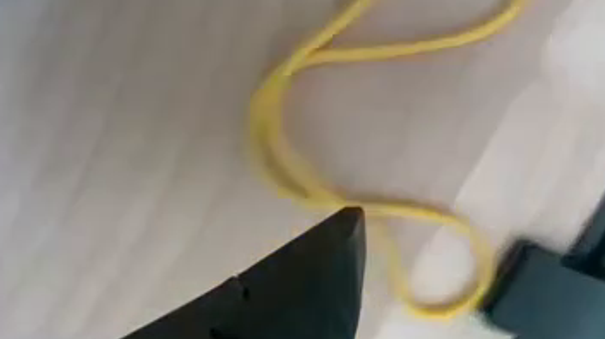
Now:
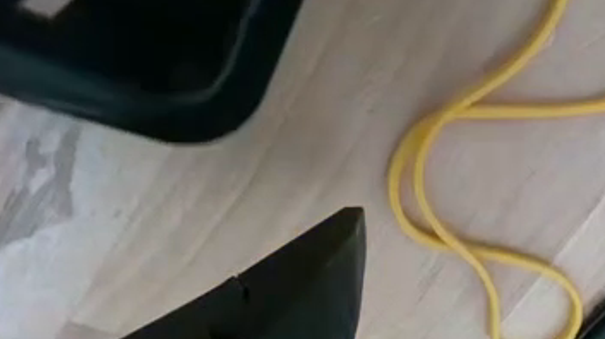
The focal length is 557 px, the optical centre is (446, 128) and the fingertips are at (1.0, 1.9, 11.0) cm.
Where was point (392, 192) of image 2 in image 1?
[254, 154]
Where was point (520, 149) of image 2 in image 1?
[389, 92]
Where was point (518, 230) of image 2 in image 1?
[407, 178]
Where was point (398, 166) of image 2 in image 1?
[255, 124]
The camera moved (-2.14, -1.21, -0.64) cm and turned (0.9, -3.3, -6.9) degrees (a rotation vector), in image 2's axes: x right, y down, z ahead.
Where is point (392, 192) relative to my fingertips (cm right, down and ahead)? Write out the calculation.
Same point in image 1: (254, 154)
Lens distortion: small
Without the rotation = (254, 154) rotated by (-0.9, 3.3, 6.9) degrees = (287, 141)
Shift in x = 287 - 392 = -105 px
Pixels from centre = 287 - 446 = -159 px
Depth = (focal length * move right - pixels from centre * move ahead) / shift = (557 * (-2.14) - (-159) * (-0.64)) / (-105) = (-1191.98 - 101.76) / (-105) = -1293.74 / (-105) = 12.3 cm
Right of the camera = (x - centre x) * depth / focal length = (392 - 446) * 12.3 / 557 = -1.2 cm
Down from the camera = (y - centre y) * depth / focal length = (192 - 128) * 12.3 / 557 = 1.4 cm
From the fingertips = (right, down, depth) - fingertips = (-1.2, 1.4, 12.3) - (1.0, 1.9, 11.0) = (-2.2, -0.5, 1.3) cm
Would the fingertips close on that exact spot? maybe
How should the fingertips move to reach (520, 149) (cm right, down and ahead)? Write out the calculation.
Same point in image 1: (389, 92)
Lens distortion: small
Without the rotation = (389, 92) rotated by (-0.9, 3.3, 6.9) degrees = (425, 96)
Shift in x = 425 - 520 = -95 px
Pixels from centre = 425 - 446 = -21 px
Depth = (focal length * move right - pixels from centre * move ahead) / shift = (557 * (-2.14) - (-21) * (-0.64)) / (-95) = (-1191.98 - 13.44) / (-95) = -1205.42 / (-95) = 12.7 cm
Right of the camera = (x - centre x) * depth / focal length = (520 - 446) * 12.7 / 557 = 1.7 cm
Down from the camera = (y - centre y) * depth / focal length = (149 - 128) * 12.7 / 557 = 0.5 cm
From the fingertips = (right, down, depth) - fingertips = (1.7, 0.5, 12.7) - (1.0, 1.9, 11.0) = (0.7, -1.4, 1.7) cm
Would the fingertips close on that exact spot? no
